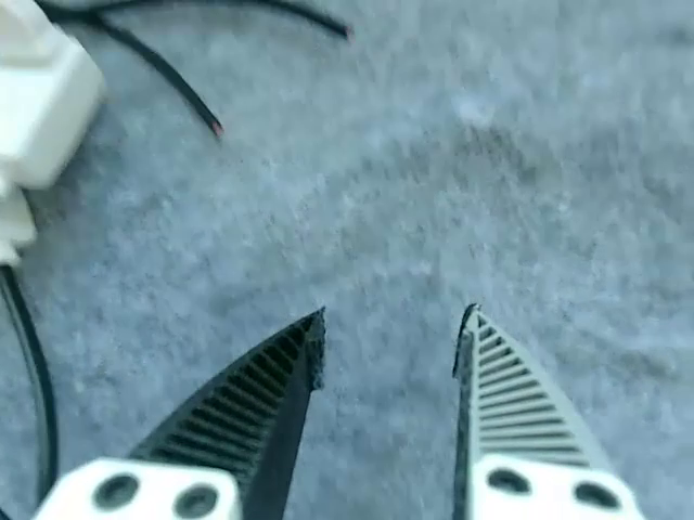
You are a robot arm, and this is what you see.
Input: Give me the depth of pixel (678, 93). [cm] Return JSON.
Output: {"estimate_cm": 13.0}
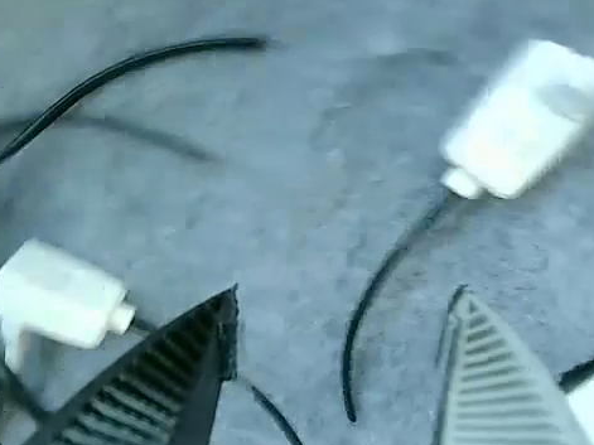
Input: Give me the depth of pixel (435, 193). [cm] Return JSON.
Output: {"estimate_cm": 22.5}
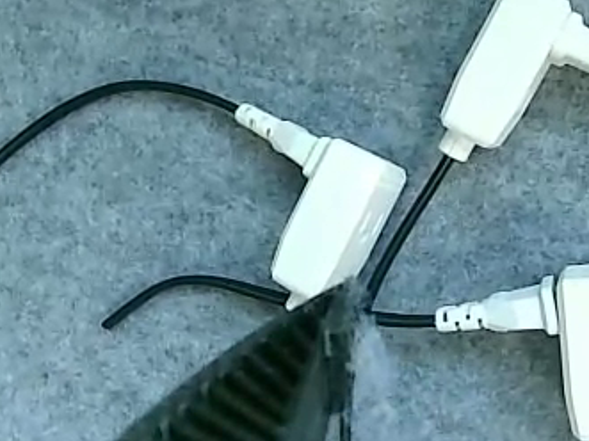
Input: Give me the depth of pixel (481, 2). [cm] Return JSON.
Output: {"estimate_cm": 25.6}
